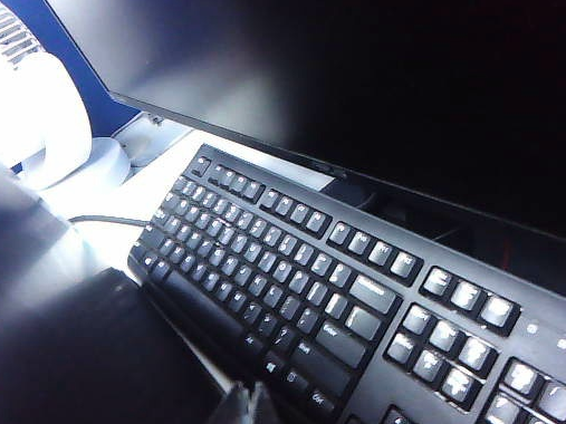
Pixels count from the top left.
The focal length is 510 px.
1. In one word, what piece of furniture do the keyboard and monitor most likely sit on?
Desk
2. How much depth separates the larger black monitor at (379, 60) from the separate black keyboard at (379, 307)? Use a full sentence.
The difference in camera distance, the separate black keyboard at (379, 307) minus the larger black monitor at (379, 60), is 13.0 cm.
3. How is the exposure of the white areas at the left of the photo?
They are overexposed, with bright glare washing out the detail.
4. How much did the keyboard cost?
Can't tell from the photo.
